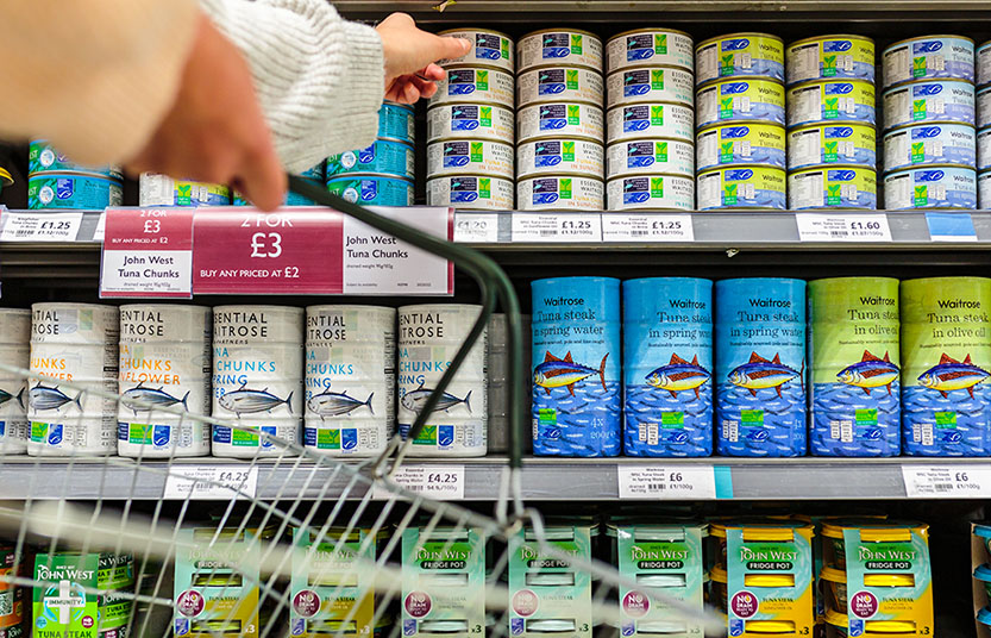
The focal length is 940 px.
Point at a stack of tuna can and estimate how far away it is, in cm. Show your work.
Pixel: (559, 122)
Edge pixels: (559, 29), (559, 210)
Size in the image = 210 - 29 = 181 px
Actual size: about 17.2 cm
Depth = focal length * actual size / size in the image = 940 * 17.2 / 181 = 89.3 cm
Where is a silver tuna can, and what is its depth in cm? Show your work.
Pixel: (75, 363)
Edge pixels: (70, 455), (75, 304)
Size in the image = sqrt((75 - 70)^2 + (455 - 304)^2) = 151 px
Actual size: about 14.0 cm
Depth = focal length * actual size / size in the image = 940 * 14.0 / 151 = 87.2 cm
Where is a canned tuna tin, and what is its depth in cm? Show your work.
Pixel: (740, 145)
Edge pixels: (695, 148), (784, 142)
Size in the image = sqrt((784 - 695)^2 + (148 - 142)^2) = 89 px
Actual size: about 8.5 cm
Depth = focal length * actual size / size in the image = 940 * 8.5 / 89 = 89.8 cm
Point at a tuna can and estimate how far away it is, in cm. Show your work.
Pixel: (576, 366)
Edge pixels: (576, 277), (576, 454)
Size in the image = 454 - 277 = 177 px
Actual size: about 16.4 cm
Depth = focal length * actual size / size in the image = 940 * 16.4 / 177 = 87.1 cm
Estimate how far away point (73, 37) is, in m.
0.377
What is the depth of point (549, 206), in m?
0.876
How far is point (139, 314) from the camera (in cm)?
86.8
